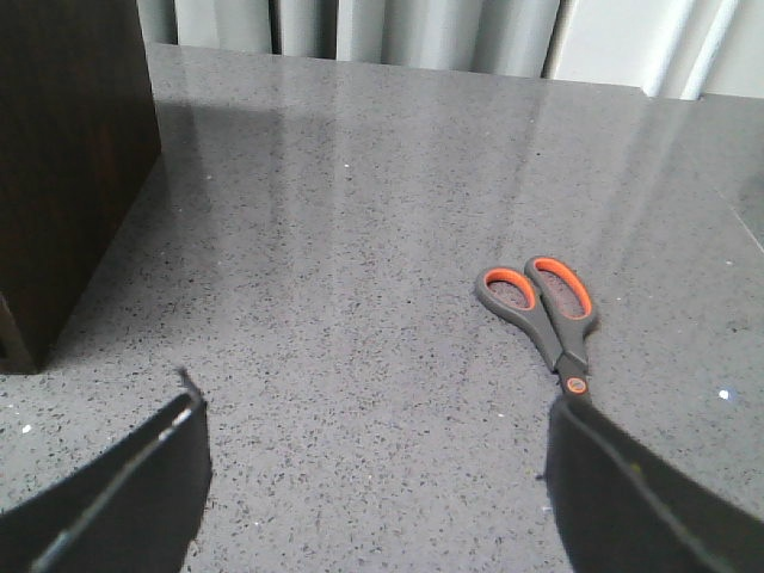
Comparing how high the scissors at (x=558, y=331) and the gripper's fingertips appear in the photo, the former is higher.
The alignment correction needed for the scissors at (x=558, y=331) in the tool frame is 11.3 cm right and 9.5 cm down.
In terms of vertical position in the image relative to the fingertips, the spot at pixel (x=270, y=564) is further down.
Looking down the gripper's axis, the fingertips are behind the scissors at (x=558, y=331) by 23.9 cm.
